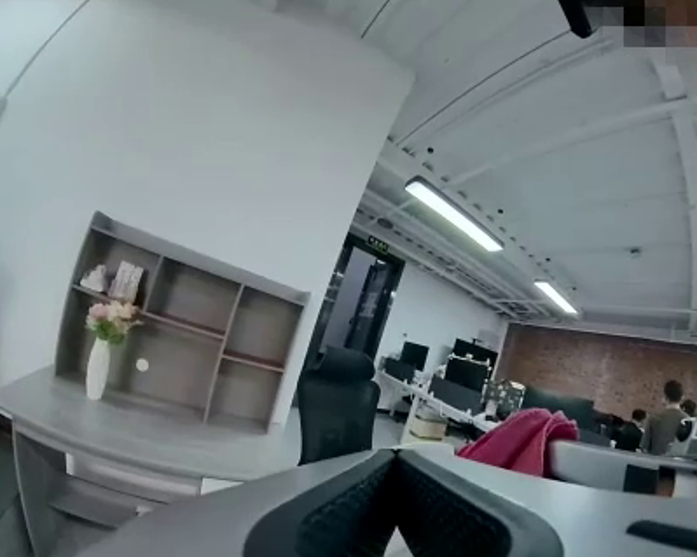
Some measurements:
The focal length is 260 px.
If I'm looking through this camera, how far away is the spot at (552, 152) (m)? ~1.581 m
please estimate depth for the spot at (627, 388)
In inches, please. ~103.6 in
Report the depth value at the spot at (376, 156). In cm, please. ~139.0 cm
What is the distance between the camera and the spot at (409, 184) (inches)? ~81.4 in
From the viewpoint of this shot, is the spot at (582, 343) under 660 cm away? Yes
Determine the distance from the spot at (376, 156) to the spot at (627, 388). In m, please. ~5.266 m
